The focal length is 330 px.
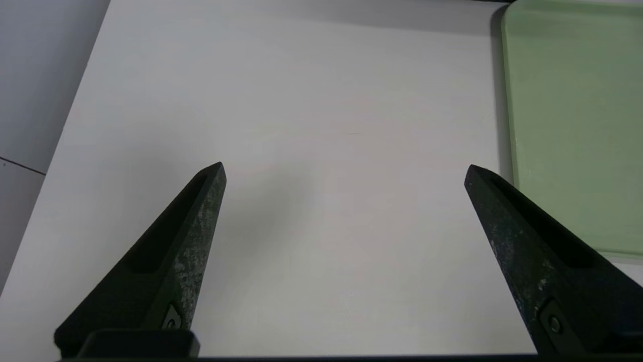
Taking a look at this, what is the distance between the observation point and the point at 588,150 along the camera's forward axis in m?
0.302

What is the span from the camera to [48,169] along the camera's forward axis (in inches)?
11.66

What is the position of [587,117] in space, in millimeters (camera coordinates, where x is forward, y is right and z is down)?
(312, 260, -64)

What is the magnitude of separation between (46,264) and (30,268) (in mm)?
13

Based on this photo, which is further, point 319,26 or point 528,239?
point 319,26

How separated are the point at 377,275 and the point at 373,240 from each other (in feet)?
0.094

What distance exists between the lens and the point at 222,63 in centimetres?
33.0

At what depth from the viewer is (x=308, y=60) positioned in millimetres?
332

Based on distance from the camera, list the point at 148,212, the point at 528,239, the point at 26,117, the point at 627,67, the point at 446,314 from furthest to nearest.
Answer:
the point at 627,67, the point at 26,117, the point at 148,212, the point at 446,314, the point at 528,239

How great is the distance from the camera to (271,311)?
0.261 metres

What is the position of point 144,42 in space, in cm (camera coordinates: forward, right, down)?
(33.8, -18.6, -14.8)

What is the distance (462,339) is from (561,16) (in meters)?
0.350

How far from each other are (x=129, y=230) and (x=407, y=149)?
25.8 cm

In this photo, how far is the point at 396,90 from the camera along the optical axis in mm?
322

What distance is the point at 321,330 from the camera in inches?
10.10

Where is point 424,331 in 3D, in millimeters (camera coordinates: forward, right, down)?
(257, 82, 118)

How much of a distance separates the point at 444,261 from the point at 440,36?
0.233 meters

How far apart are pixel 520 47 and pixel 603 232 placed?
0.645 feet

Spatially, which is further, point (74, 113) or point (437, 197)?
point (74, 113)

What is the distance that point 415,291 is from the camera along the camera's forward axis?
0.872 ft

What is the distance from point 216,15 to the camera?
0.349 meters

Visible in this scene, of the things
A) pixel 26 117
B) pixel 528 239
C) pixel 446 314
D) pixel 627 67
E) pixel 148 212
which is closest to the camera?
pixel 528 239

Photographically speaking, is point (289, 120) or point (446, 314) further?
point (289, 120)
